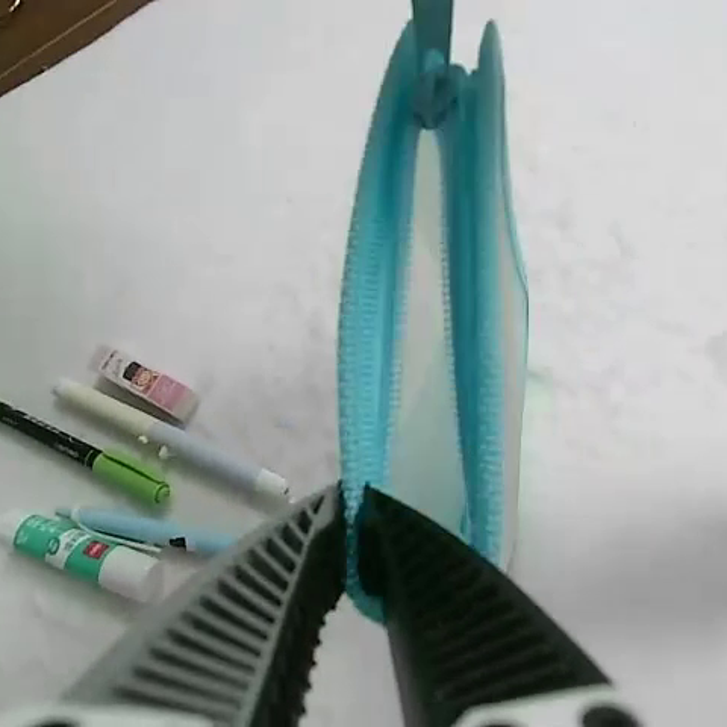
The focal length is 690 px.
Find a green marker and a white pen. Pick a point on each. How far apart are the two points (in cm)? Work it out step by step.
Green marker: pixel (112, 465), depth ≈ 31.7 cm
White pen: pixel (126, 417), depth ≈ 32.7 cm
Offset in the image plane ≈ 2.1 cm
Depth offset = 32.7 - 31.7 = 1.0 cm
Distance = sqrt(offset in the image plane^2 + depth offset^2) = sqrt(2.1^2 + 1.0^2) = 2.3 cm
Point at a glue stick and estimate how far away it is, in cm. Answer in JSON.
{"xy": [118, 568], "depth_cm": 29.8}
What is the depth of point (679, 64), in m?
0.352
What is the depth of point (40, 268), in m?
0.356
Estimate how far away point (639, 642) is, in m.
0.286
